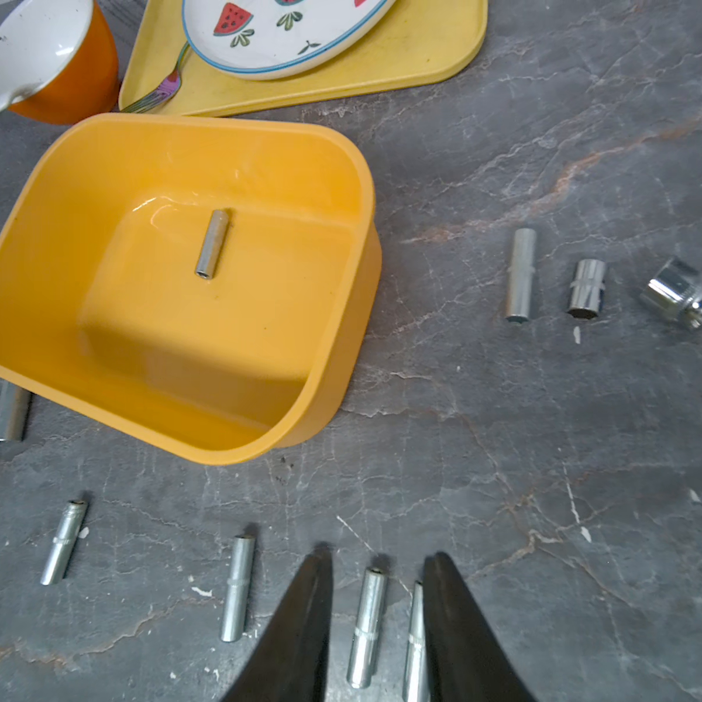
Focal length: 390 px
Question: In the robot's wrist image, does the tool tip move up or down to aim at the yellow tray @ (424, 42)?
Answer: up

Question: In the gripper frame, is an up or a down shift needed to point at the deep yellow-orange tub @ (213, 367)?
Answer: down

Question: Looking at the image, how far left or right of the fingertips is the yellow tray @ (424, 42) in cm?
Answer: 3.2 right

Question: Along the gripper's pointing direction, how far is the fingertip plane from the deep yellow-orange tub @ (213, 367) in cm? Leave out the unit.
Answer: 16.0

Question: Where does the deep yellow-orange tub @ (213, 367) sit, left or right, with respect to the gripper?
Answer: left

